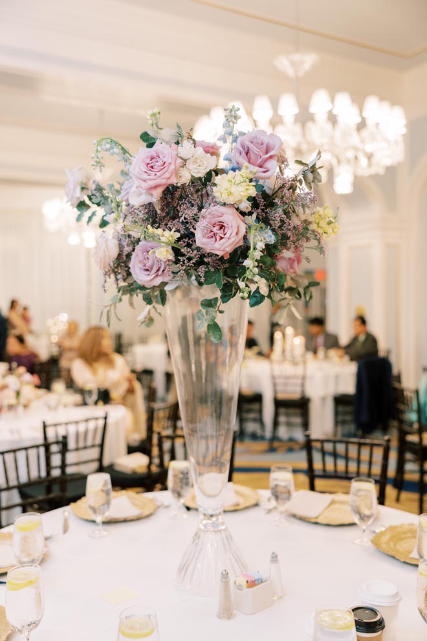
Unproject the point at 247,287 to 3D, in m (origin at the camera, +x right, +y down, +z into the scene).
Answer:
(0.09, -0.08, 1.54)

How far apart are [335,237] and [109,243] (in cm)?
760

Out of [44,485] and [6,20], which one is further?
[6,20]

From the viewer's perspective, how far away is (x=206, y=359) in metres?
1.71

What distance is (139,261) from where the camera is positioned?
1614 mm

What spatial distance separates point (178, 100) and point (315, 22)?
1.51 m

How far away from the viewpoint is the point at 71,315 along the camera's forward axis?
12883mm

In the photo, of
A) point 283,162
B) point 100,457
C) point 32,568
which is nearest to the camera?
point 32,568

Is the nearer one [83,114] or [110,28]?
[110,28]

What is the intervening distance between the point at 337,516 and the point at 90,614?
99cm

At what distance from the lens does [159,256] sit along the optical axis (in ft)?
5.00

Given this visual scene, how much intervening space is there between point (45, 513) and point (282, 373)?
4932 mm

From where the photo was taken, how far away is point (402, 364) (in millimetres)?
8438

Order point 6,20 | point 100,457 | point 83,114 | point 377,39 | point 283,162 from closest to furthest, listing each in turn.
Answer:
1. point 283,162
2. point 100,457
3. point 6,20
4. point 377,39
5. point 83,114

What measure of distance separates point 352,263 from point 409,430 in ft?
14.6

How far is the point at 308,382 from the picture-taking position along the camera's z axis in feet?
22.5

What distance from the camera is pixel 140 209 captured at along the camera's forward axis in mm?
1621

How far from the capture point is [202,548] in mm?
1716

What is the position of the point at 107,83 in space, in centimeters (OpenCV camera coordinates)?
(-99, -220, 567)

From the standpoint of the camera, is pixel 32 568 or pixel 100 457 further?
pixel 100 457

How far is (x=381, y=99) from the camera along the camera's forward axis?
24.7 feet

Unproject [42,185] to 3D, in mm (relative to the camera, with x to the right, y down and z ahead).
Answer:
(-3079, -2427, 10953)

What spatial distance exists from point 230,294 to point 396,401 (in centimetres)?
390
